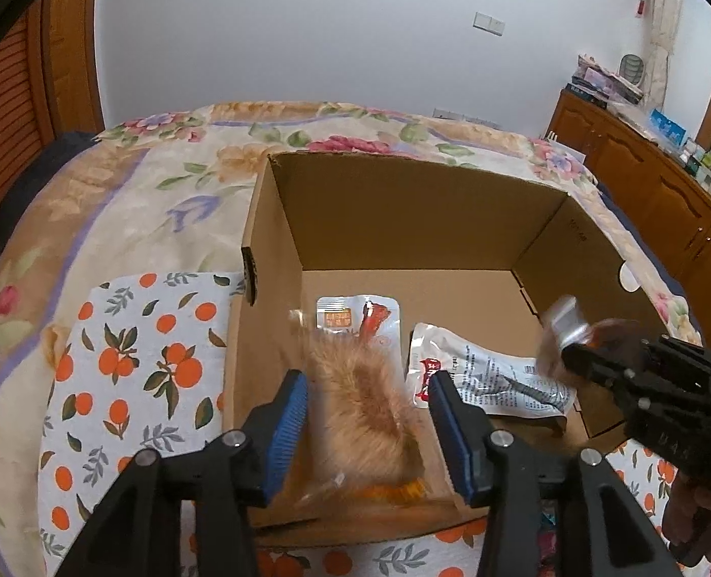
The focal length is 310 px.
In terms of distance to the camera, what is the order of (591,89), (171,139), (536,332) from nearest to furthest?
(536,332), (171,139), (591,89)

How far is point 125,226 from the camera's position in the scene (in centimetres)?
33.9

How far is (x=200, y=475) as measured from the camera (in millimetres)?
63

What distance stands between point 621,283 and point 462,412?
0.247m

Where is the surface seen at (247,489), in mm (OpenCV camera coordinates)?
(-26, 47, 60)

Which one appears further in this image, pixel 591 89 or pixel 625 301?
pixel 591 89

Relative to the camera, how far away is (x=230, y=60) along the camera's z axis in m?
1.081

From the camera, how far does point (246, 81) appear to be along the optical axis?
1186mm

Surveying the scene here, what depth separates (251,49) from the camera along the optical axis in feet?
3.492

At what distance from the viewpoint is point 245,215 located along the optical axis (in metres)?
0.401

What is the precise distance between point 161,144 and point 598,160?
179.9cm

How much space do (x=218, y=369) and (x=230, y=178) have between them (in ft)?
1.172

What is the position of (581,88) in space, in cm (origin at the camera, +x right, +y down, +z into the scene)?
(125.2, -115.2, 112.9)

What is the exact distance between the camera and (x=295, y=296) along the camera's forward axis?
0.839 feet

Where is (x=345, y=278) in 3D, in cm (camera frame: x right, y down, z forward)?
(-1.0, -1.0, 30.7)

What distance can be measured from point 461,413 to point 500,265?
298mm

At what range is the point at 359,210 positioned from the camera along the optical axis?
0.865 ft

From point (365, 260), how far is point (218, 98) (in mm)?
1461

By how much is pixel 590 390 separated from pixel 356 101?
1.550 m

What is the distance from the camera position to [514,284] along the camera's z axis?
0.336 meters

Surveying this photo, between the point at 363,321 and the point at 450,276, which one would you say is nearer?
the point at 363,321

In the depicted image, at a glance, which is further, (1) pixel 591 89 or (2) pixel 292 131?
(1) pixel 591 89

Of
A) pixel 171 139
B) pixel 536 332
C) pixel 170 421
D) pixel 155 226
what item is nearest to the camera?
pixel 170 421
